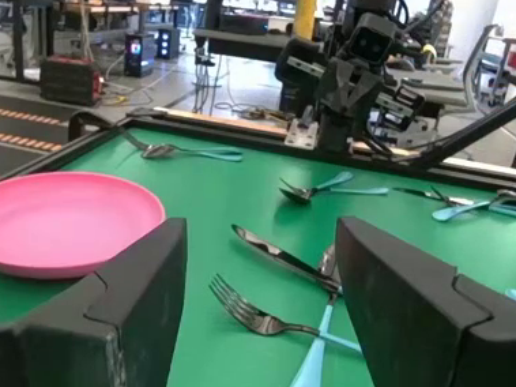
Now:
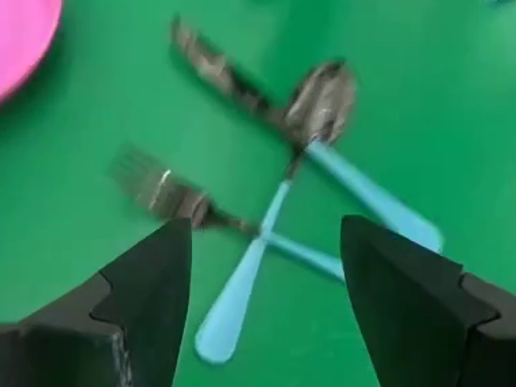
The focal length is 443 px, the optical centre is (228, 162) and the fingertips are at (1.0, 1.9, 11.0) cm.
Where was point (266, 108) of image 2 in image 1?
[304, 270]
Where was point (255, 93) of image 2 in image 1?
[295, 262]
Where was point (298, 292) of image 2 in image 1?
[357, 369]
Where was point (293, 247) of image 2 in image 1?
[345, 341]
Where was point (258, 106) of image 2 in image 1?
[299, 268]
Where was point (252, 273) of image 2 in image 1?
[319, 357]
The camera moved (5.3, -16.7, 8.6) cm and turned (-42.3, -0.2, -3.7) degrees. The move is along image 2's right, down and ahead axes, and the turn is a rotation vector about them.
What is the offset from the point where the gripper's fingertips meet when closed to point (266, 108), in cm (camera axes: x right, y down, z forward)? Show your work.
Same point in image 1: (304, 270)
Lens distortion: small
Without the rotation = (304, 270) rotated by (42.3, 0.2, 3.7) degrees = (317, -74)
Shift in y = -74 − 108 = -182 px
Pixels from centre = -74 − 162 = -236 px
Depth = (focal length × move down − pixels from centre × move ahead) / shift = (443 × (-16.7) − (-236) × 8.6) / (-182) = (-7398.1 − (-2029.6)) / (-182) = -5368.5 / (-182) = 29.5 cm
Right of the camera = (x − centre x) × depth / focal length = (266 − 228) × 29.5 / 443 = 2.5 cm
Down from the camera = (y − centre y) × depth / focal length = (108 − 162) × 29.5 / 443 = -3.6 cm
Offset = (right, down, depth) − fingertips = (2.5, -3.6, 29.5) − (1.0, 1.9, 11.0) = (1.5, -5.5, 18.5) cm
Between the fingers? no
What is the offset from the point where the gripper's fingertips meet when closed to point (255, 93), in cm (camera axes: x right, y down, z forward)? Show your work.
Same point in image 1: (295, 262)
Lens distortion: small
Without the rotation = (295, 262) rotated by (42.3, 0.2, 3.7) degrees = (309, -84)
Shift in y = -84 − 93 = -177 px
Pixels from centre = -84 − 162 = -246 px
Depth = (focal length × move down − pixels from centre × move ahead) / shift = (443 × (-16.7) − (-246) × 8.6) / (-177) = (-7398.1 − (-2115.6)) / (-177) = -5282.5 / (-177) = 29.8 cm
Right of the camera = (x − centre x) × depth / focal length = (255 − 228) × 29.8 / 443 = 1.8 cm
Down from the camera = (y − centre y) × depth / focal length = (93 − 162) × 29.8 / 443 = -4.6 cm
Offset = (right, down, depth) − fingertips = (1.8, -4.6, 29.8) − (1.0, 1.9, 11.0) = (0.8, -6.5, 18.8) cm
Between the fingers? no
